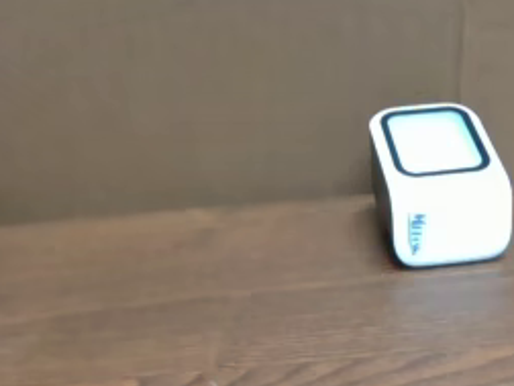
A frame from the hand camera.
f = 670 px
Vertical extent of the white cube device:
9 cm.
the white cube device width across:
9 cm.
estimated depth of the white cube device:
47 cm.
